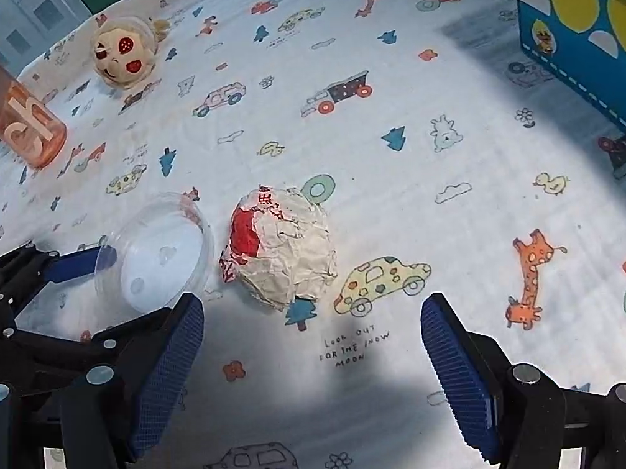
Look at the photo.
how wide would u say the paper wrapper ball seen at [280, 248] is
Answer in cm. A rough figure will do.
Answer:
Just about 6 cm.
So which is further, the blue patterned box or the orange bottle?
Answer:
It's the orange bottle.
